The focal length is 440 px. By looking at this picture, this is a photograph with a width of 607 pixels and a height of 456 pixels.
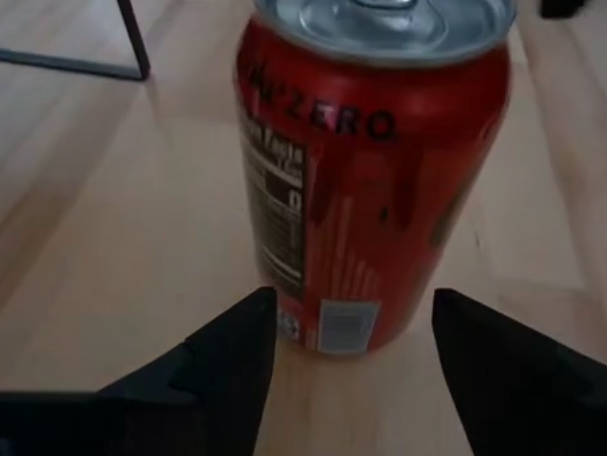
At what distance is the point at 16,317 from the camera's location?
0.581ft

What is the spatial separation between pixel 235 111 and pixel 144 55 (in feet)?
0.237

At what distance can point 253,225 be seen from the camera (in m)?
0.121

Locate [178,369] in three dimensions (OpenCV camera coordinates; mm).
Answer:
(-19, 21, 65)

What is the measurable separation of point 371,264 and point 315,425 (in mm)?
75

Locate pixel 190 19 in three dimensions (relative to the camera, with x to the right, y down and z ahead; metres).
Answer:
(-0.086, -0.160, 0.337)

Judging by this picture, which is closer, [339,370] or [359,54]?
[359,54]

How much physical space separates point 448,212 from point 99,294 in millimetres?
148

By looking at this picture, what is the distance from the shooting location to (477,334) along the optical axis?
8.0 centimetres

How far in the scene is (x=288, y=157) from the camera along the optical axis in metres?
0.088

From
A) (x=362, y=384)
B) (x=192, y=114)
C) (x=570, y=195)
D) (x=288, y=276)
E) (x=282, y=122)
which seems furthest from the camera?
(x=192, y=114)

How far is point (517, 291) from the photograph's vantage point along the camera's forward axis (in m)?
0.185

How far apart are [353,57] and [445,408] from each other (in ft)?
0.431

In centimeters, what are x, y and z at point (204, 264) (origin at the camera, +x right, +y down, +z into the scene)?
(-4.4, 1.6, 19.3)

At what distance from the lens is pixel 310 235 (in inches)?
4.05

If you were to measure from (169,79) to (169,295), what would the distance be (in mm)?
162

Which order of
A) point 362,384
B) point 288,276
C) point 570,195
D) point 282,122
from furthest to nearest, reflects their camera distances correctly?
point 570,195, point 362,384, point 288,276, point 282,122

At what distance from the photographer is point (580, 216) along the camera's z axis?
212 mm

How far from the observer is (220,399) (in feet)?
0.210

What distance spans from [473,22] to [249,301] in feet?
0.236

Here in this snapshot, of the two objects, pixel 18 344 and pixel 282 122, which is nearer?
pixel 282 122

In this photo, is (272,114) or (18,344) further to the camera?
(18,344)

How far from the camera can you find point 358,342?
14.2cm
